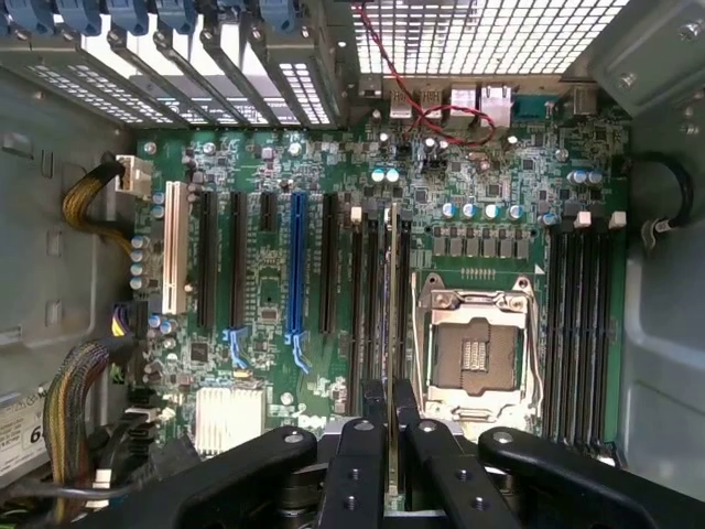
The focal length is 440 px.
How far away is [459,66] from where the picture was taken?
0.231 m

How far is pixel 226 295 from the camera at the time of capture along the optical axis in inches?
11.43

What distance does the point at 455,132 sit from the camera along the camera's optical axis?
277mm

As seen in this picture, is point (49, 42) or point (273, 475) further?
point (49, 42)

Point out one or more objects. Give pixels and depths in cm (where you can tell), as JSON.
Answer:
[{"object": "ram", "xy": [393, 287]}, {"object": "CPU socket", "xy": [477, 353], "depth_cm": 27.5}]

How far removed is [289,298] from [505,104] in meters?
0.173

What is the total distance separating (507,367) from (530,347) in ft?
0.063

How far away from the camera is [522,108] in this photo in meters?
0.265

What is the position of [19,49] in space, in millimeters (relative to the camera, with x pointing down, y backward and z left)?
(-94, -183, 142)

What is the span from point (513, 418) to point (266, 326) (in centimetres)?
17.0

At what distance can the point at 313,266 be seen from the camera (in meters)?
0.285

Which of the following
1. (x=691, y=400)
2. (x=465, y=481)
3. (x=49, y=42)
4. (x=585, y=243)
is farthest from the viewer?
(x=585, y=243)

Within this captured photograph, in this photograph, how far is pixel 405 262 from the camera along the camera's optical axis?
0.274 meters

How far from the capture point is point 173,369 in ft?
0.964

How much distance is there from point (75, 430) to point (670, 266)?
0.325 metres

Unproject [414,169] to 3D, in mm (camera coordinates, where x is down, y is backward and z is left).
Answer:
(-65, -279, -41)

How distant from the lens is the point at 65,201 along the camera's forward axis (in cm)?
22.7
